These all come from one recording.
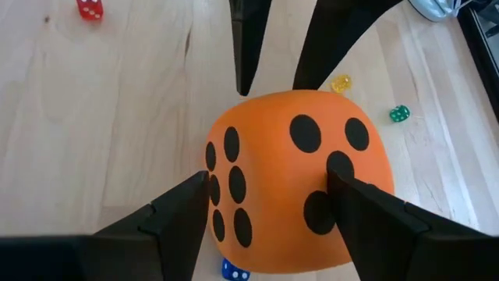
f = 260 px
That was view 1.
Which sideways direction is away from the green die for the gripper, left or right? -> left
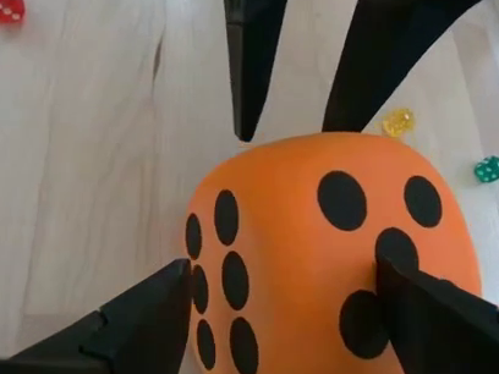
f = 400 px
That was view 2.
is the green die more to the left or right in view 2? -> right
